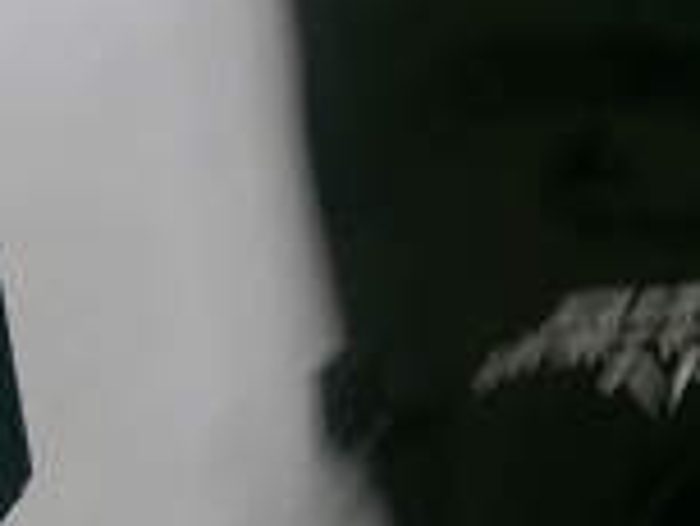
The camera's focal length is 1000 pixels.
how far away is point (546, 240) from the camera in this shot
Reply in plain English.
Maybe 161 mm.

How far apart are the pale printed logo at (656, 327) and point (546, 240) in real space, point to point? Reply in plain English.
Estimated: 24 mm.

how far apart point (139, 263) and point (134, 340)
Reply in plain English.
Looks like 14 mm.

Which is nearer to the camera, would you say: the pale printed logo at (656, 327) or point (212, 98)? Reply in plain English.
The nearer one is the pale printed logo at (656, 327).

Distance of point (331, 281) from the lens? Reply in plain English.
Looks like 170 mm.

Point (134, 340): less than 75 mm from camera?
no

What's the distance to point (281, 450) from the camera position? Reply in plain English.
The depth is 157 mm.

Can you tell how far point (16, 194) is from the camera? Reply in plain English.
Depth: 175 mm.

